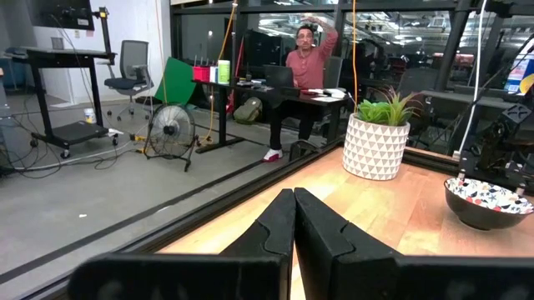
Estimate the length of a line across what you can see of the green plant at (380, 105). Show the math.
Physical span: about 11.1 cm
Opposite edges: (362, 103), (414, 111)
Span in the image = sqrt((414 - 362)^2 + (111 - 103)^2) = 53 px
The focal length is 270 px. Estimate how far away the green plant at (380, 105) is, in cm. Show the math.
Depth = focal length * physical span / span in the image = 270 * 11.1 / 53 = 56.5 cm
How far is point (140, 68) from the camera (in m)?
3.406
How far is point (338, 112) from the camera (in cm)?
215.2
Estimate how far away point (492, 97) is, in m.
1.065
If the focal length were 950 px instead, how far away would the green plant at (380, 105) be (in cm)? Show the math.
Depth = focal length * physical span / span in the image = 950 * 11.1 / 53 = 199.0 cm
